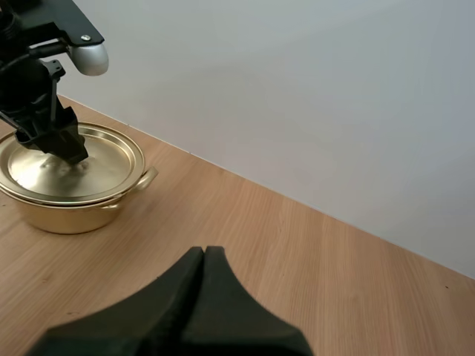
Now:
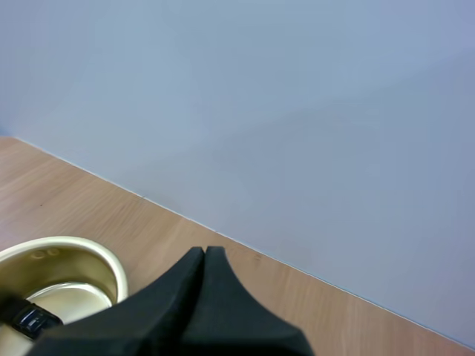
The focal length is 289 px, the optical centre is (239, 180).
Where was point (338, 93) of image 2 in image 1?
[246, 43]
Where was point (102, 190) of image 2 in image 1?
hidden
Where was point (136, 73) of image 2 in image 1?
[109, 31]
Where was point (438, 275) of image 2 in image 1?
[304, 156]
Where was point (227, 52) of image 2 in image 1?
[181, 17]
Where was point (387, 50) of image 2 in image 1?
[268, 19]
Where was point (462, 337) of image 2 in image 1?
[320, 199]
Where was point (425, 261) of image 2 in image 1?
[297, 148]
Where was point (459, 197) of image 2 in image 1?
[307, 101]
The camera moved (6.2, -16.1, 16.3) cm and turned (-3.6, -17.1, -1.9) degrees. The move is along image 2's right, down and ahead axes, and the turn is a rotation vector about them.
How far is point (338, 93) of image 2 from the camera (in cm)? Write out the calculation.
Same point in image 1: (246, 43)
Lens distortion: small
With the camera's turn undone = (246, 43) rotated by (3.6, 17.1, 1.9) degrees = (343, 13)
Disparity in y = 13 - 93 = -80 px
Pixels from centre = 13 - 180 = -167 px
Depth = (focal length * move down - pixels from centre * move ahead) / disparity = (289 * (-16.1) - (-167) * 16.3) / (-80) = (-4652.9 - (-2722.1)) / (-80) = -1930.8 / (-80) = 24.1 cm
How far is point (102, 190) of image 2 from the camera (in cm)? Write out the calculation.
Same point in image 1: hidden, so can't triangulate
Estimated depth: about 41.9 cm
